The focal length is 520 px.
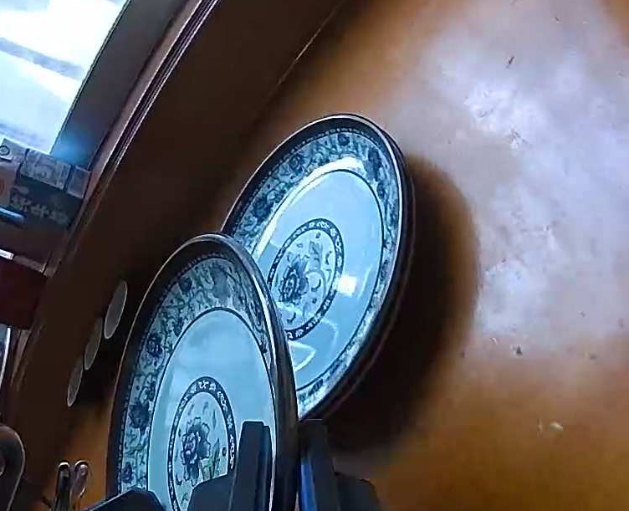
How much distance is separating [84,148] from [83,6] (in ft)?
0.608

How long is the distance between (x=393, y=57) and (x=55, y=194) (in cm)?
33.7

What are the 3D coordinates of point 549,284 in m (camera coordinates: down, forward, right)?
(0.009, 0.164, 0.080)

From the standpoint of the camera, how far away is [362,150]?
0.241 meters

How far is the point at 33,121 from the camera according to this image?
578 millimetres

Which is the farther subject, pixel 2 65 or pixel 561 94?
pixel 2 65

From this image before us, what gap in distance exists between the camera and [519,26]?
8.44 inches

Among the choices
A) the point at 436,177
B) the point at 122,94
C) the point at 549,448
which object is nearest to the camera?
the point at 549,448

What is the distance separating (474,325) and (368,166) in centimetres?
9.1

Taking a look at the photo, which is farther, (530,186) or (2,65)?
(2,65)

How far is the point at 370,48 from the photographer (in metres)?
0.310

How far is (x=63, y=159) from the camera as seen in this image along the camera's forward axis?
1.601ft

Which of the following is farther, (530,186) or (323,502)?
(530,186)

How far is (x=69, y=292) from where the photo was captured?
0.481 metres

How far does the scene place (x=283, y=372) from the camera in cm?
12.2

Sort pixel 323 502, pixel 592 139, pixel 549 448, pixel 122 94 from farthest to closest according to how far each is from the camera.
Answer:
1. pixel 122 94
2. pixel 592 139
3. pixel 549 448
4. pixel 323 502

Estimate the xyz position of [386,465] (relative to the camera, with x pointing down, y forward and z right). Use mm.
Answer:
(81, 189, 29)

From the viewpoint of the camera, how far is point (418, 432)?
18.4 cm

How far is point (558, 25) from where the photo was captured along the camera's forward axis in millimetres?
194

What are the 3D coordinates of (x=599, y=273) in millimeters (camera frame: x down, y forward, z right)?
(4, 149, 92)

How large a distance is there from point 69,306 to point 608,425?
0.499 meters

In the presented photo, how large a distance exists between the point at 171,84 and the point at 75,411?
447mm

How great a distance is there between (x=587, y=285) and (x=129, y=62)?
0.437 meters
